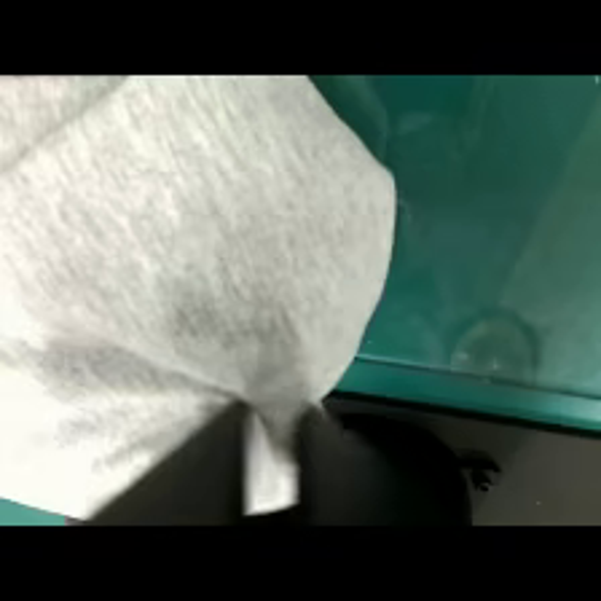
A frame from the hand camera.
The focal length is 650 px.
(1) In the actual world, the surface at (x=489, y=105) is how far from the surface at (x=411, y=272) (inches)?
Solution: Close to 2.6 inches.
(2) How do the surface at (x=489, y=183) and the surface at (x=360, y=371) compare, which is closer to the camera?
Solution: Looks like the surface at (x=489, y=183).
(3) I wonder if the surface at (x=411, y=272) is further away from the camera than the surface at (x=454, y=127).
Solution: Yes
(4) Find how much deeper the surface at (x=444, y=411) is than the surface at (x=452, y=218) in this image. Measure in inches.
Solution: Roughly 2.5 inches.
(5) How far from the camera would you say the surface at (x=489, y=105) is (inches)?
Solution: Roughly 7.8 inches.
